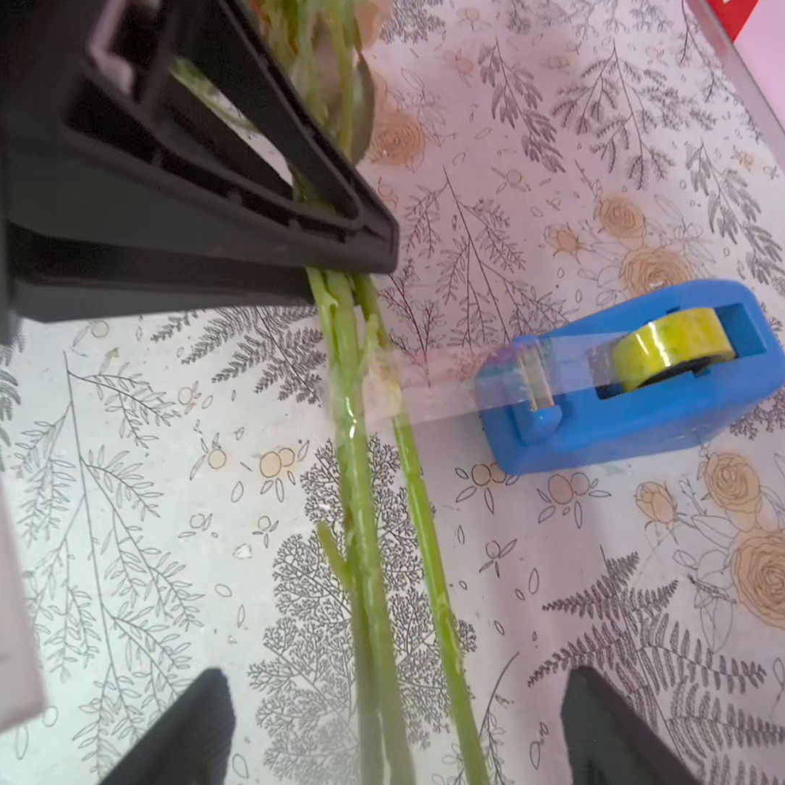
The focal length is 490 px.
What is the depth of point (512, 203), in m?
0.282
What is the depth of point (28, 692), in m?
0.062
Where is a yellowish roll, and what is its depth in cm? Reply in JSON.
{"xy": [679, 342], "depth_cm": 18.8}
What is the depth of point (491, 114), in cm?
30.5
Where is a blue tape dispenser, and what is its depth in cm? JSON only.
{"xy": [641, 378], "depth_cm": 19.6}
